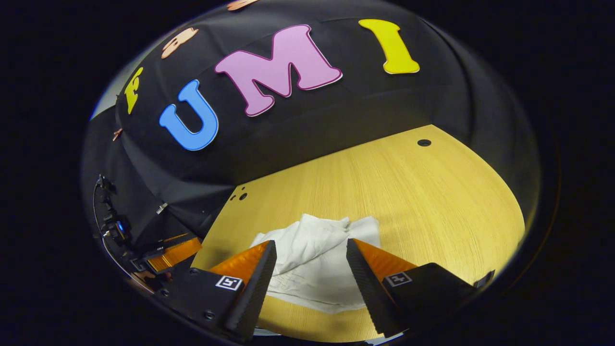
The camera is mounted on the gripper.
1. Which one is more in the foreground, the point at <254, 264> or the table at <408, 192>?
the point at <254, 264>
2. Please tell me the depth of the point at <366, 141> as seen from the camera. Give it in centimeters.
approximately 65.8 cm
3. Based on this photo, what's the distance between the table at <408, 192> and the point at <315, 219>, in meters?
approximately 0.266 m
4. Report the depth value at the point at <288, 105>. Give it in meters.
approximately 0.513 m
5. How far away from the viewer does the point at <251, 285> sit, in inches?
approximately 2.7 in
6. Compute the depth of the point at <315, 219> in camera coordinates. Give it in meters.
approximately 0.318 m
